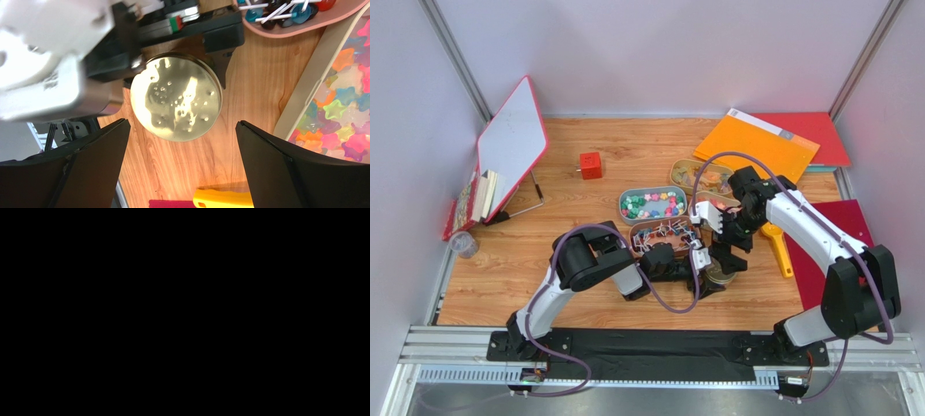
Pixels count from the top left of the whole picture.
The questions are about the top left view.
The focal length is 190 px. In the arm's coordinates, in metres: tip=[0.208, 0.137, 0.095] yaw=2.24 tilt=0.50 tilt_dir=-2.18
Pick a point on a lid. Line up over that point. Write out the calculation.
Lid: pixel (175, 98)
Where the gripper would land: (185, 115)
Error right in the picture: about -0.008 m
Error up in the picture: about 0.015 m
Picture right, in the arm's axes = (cos(yaw), sin(yaw)) = (cos(2.24), sin(2.24)) = (-0.620, 0.784)
Picture up, in the arm's axes = (-sin(yaw), cos(yaw)) = (-0.784, -0.620)
Move = error right * picture right + error up * picture up = -0.008 * (-0.620, 0.784) + 0.015 * (-0.784, -0.620) = (-0.007, -0.016) m
New position = tip + move = (0.208, 0.137) + (-0.007, -0.016) = (0.201, 0.121) m
Distance to move = sqrt((-0.007)^2 + (-0.016)^2) = 0.017 m
Already lined up (within 0.02 m)? 0.017 < 0.02, so yes
